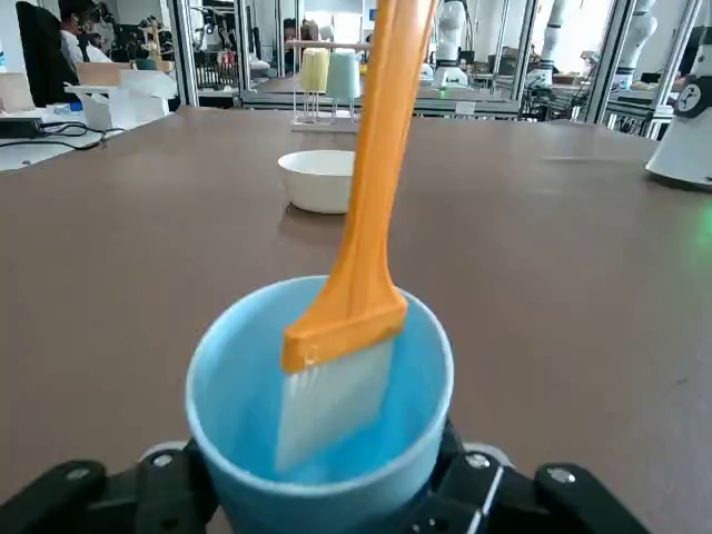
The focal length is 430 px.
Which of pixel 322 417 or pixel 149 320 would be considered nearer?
pixel 322 417

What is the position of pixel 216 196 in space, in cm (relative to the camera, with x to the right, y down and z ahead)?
(-16.6, -9.0, 50.6)

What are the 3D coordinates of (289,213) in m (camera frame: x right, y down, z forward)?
(-0.073, -0.064, 0.463)

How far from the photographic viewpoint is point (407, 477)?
8.9 cm

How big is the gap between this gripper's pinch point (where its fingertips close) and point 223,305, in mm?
160

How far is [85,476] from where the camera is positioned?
101 mm

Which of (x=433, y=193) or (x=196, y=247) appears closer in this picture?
(x=196, y=247)

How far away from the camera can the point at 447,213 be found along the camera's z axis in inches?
18.95

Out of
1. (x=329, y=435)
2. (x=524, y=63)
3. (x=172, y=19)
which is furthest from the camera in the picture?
(x=524, y=63)

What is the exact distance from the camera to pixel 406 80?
97mm

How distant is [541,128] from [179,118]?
92.5cm

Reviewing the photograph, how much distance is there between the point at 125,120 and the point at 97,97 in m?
0.068

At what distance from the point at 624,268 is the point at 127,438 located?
0.382 metres

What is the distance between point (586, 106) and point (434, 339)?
1436mm

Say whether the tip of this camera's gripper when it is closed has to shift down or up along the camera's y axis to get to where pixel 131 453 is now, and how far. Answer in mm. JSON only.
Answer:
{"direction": "down", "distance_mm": 26}

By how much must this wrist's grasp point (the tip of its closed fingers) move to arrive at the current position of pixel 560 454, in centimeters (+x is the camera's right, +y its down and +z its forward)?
(9.7, 2.9, 3.3)

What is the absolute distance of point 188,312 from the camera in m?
0.282

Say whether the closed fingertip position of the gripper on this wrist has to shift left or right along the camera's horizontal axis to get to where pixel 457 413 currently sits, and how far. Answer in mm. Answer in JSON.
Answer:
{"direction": "right", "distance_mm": 57}

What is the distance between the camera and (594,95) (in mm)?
1248

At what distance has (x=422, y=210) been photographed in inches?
19.15

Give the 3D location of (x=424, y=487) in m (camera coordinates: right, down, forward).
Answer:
(0.016, 0.051, 0.101)

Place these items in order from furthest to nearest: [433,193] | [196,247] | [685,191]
1. [685,191]
2. [433,193]
3. [196,247]

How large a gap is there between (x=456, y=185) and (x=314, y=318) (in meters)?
0.521

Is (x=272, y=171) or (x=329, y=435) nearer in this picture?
(x=329, y=435)

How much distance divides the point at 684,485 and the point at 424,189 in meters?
0.435

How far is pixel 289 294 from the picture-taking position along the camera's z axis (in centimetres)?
13.4

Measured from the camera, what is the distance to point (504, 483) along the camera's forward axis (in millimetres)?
95
